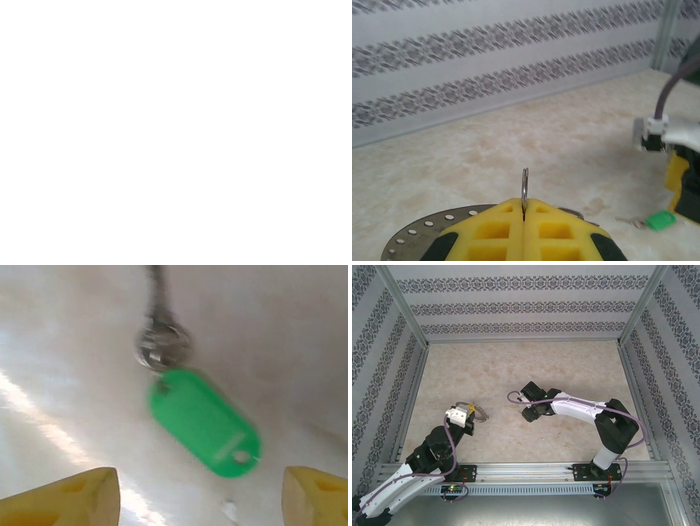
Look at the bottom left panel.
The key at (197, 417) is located 5 centimeters from the end effector's fingertips.
